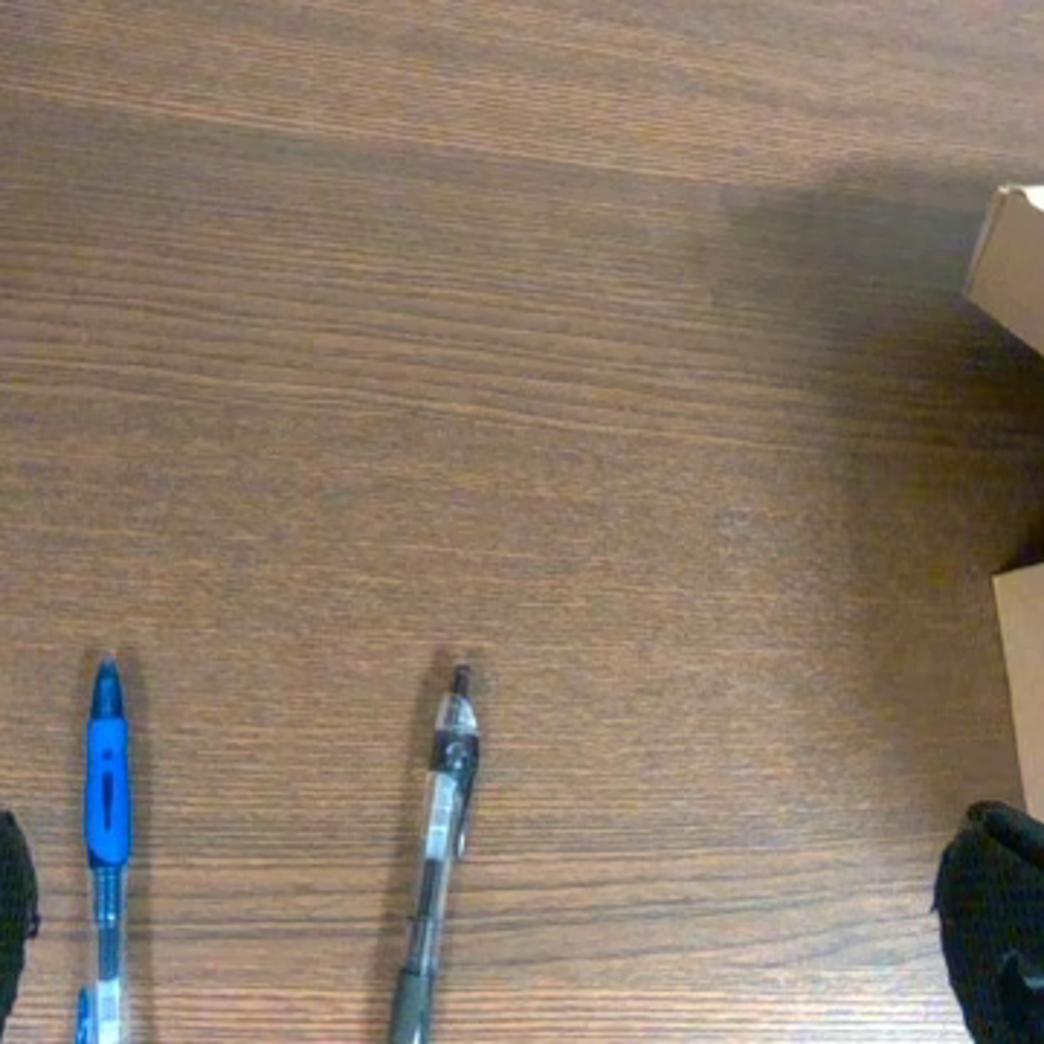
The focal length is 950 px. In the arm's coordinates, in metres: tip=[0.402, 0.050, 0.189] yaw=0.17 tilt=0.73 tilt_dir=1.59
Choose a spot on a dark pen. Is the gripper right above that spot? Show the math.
Dark pen: pixel (439, 827)
Spot straight below the gripper: (414, 802)
Error right in the picture ~ 0.007 m
Error up in the picture ~ -0.007 m
Picture right, in the arm's axes = (cos(yaw), sin(yaw)) = (cos(0.17), sin(0.17)) = (0.986, 0.169)
Picture up, in the arm's axes = (-sin(yaw), cos(yaw)) = (-0.169, 0.986)
Move = error right * picture right + error up * picture up = 0.007 * (0.986, 0.169) + (-0.007) * (-0.169, 0.986) = (0.008, -0.006) m
Target = tip + move = (0.402, 0.050) + (0.008, -0.006) = (0.410, 0.044) m
Length of the move = sqrt(0.008**2 + (-0.006)**2) = 0.010 m
Lined up (within 0.02 m)? 0.010 < 0.02, so yes
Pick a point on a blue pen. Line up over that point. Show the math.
Blue pen: pixel (105, 798)
Spot straight below the gripper: (414, 802)
Error right in the picture ~ -0.087 m
Error up in the picture ~ 0.001 m
Picture right, in the arm's axes = (cos(yaw), sin(yaw)) = (cos(0.17), sin(0.17)) = (0.986, 0.169)
Picture up, in the arm's axes = (-sin(yaw), cos(yaw)) = (-0.169, 0.986)
Move = error right * picture right + error up * picture up = -0.087 * (0.986, 0.169) + 0.001 * (-0.169, 0.986) = (-0.086, -0.014) m
Target = tip + move = (0.402, 0.050) + (-0.086, -0.014) = (0.316, 0.036) m
Length of the move = sqrt((-0.086)**2 + (-0.014)**2) = 0.087 m
Lined up to begin with (within 0.02 m)? 0.087 >= 0.02, so no
